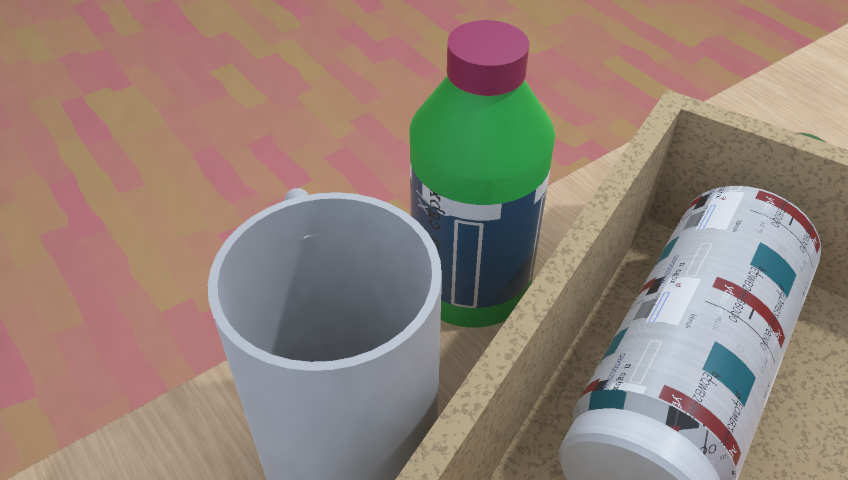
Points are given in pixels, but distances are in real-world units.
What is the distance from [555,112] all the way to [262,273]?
4.080ft

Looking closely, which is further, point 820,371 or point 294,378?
point 820,371

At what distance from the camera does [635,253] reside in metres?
0.39

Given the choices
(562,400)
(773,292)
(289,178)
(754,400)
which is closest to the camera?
(754,400)

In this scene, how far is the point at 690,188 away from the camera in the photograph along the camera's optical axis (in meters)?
0.38

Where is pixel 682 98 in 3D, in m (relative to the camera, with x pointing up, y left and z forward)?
(0.066, -0.120, 0.359)

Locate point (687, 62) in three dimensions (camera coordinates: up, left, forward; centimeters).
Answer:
(36.0, -53.5, 156.7)

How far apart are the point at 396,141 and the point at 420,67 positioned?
0.23 metres

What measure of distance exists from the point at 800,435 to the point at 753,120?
0.452 feet

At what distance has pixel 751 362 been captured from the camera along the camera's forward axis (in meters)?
0.28

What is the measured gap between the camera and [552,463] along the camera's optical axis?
1.023ft

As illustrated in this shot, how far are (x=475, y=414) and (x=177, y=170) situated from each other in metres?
1.20

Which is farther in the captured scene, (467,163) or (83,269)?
(83,269)

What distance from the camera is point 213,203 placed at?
4.222 ft

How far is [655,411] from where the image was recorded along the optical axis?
0.861 feet

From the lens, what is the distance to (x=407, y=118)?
1.44 meters

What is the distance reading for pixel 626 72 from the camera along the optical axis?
1543mm

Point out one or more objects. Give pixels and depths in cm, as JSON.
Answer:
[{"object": "mug", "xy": [331, 310], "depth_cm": 31.2}]
